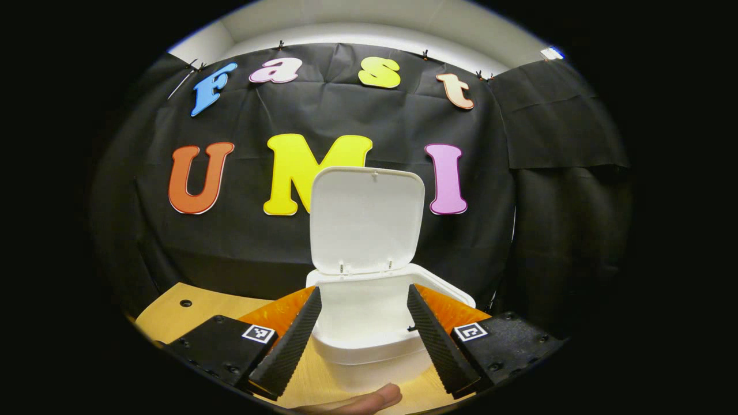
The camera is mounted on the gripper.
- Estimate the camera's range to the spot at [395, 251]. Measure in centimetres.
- around 32.6cm
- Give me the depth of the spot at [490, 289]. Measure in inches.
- around 26.4in
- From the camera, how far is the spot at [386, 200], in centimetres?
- around 29.8cm
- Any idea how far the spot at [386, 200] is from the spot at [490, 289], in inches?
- around 32.0in
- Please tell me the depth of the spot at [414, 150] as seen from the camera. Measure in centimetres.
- around 68.7cm
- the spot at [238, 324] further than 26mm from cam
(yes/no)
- yes
